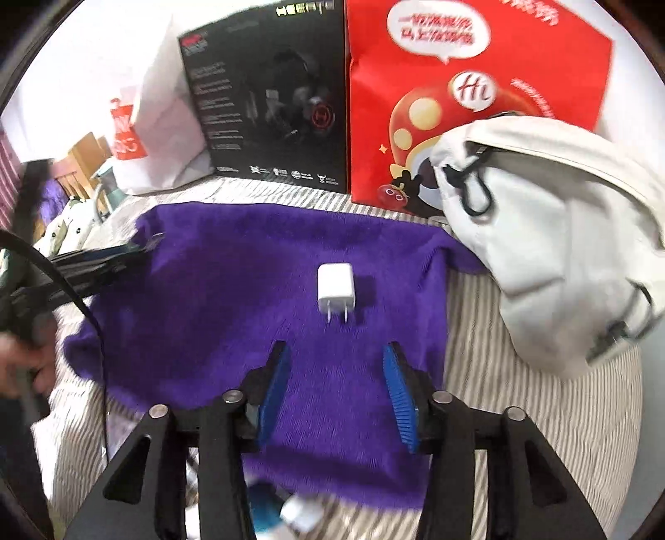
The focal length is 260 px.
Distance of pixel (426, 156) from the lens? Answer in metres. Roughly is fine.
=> about 0.20 metres
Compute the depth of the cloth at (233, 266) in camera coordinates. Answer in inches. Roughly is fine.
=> about 9 inches
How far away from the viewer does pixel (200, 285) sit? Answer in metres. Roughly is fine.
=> about 0.23 metres
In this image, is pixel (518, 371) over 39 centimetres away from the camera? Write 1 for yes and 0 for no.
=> 0
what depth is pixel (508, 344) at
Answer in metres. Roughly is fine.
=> about 0.18 metres
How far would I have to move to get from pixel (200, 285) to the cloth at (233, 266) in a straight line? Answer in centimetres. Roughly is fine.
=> about 4 centimetres
